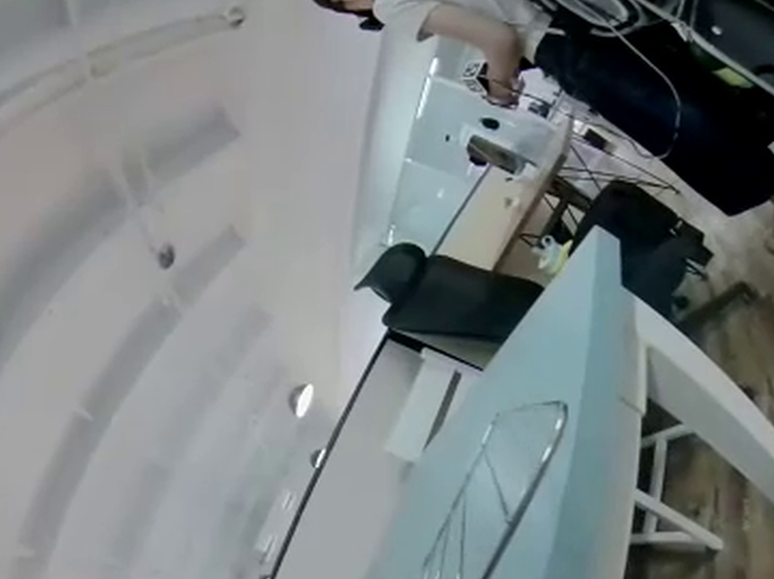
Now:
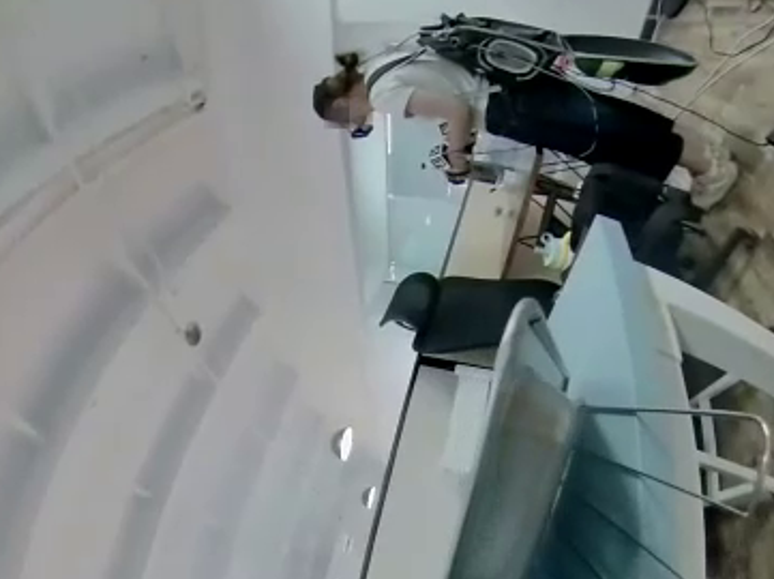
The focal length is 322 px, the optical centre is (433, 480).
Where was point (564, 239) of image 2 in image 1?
[565, 246]
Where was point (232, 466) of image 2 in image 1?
[182, 402]
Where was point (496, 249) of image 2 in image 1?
[495, 239]
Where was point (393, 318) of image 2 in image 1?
[370, 284]
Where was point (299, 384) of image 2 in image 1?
[268, 330]
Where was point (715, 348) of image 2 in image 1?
[681, 398]
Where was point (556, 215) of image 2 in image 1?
[563, 220]
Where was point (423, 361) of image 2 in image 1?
[392, 335]
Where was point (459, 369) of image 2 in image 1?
[426, 353]
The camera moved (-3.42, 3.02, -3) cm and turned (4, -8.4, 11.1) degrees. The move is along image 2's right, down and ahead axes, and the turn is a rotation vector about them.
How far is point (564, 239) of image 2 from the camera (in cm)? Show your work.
In image 1: (565, 246)
Lens distortion: too large to triangulate
Depth: about 91.3 cm
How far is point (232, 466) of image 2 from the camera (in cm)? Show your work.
In image 1: (182, 402)
Lens distortion: too large to triangulate
Depth: about 372.7 cm
